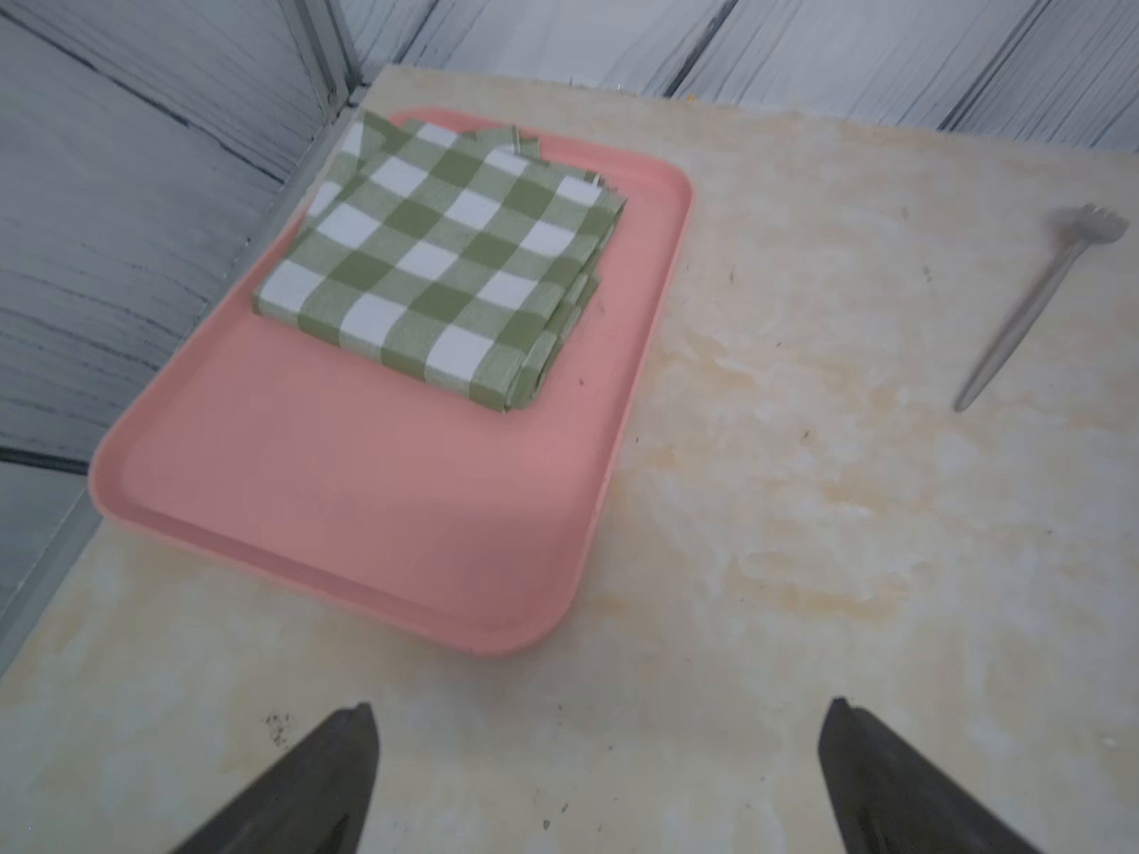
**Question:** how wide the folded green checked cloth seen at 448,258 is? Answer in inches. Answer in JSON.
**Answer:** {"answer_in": 6.6}

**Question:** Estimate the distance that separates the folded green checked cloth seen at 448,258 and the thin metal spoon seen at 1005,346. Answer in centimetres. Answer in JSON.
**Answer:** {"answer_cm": 31.1}

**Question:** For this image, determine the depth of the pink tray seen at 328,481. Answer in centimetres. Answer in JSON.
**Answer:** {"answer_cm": 21.2}

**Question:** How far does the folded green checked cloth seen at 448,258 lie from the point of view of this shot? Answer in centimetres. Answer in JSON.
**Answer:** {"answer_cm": 25.5}

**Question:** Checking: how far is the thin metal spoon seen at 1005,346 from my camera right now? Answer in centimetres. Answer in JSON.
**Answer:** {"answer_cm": 26.7}

